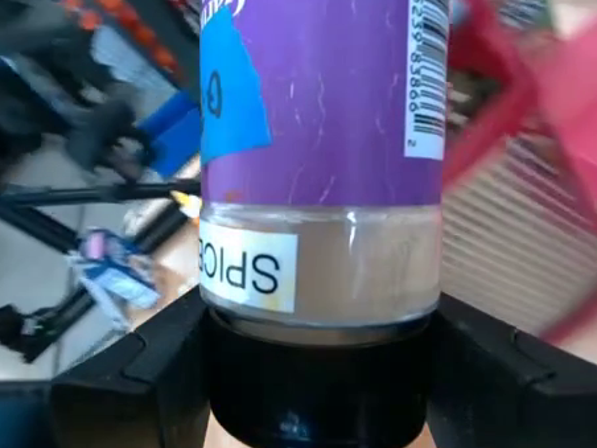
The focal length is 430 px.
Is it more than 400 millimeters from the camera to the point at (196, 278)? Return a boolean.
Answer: True
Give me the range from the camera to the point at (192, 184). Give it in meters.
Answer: 0.682 meters
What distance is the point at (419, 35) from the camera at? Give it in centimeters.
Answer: 7.1 centimeters
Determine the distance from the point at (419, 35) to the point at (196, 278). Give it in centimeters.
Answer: 57.7 centimeters
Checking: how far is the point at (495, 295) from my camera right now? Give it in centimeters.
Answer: 27.4 centimeters
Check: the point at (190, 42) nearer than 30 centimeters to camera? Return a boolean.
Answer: False
